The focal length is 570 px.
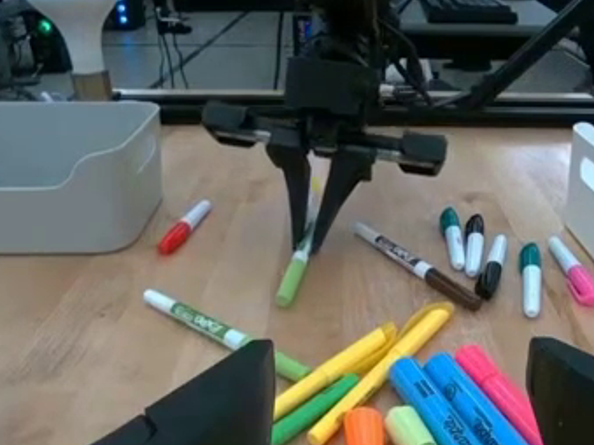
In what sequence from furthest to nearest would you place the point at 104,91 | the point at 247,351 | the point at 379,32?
the point at 104,91 > the point at 379,32 > the point at 247,351

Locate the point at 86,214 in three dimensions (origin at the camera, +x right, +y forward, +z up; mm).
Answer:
(-154, 432, 5)

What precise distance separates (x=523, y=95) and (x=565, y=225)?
0.341 m

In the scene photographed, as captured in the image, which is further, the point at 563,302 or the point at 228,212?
the point at 228,212

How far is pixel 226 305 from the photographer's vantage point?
383 mm

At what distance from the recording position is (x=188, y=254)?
0.448m

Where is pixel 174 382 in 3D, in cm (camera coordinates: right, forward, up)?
(-6.8, 31.6, -8.9)

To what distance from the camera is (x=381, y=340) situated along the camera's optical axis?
1.069 ft

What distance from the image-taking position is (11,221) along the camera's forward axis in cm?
43.7

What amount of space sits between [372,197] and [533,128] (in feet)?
1.021

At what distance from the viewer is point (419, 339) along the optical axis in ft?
1.088

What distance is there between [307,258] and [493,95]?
439 mm

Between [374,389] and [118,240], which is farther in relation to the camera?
[118,240]

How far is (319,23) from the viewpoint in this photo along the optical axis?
0.404m

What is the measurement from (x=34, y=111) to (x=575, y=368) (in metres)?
0.543

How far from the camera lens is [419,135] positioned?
16.62 inches

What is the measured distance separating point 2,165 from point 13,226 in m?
0.144

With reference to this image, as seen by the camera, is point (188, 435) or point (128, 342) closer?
point (188, 435)

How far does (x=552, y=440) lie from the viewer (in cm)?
8.9

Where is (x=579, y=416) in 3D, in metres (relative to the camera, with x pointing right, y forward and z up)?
(0.043, 0.081, -0.029)

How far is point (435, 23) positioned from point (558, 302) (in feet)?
2.674

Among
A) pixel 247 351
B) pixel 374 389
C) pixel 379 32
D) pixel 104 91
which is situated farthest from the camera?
pixel 104 91

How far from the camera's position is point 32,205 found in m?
0.428
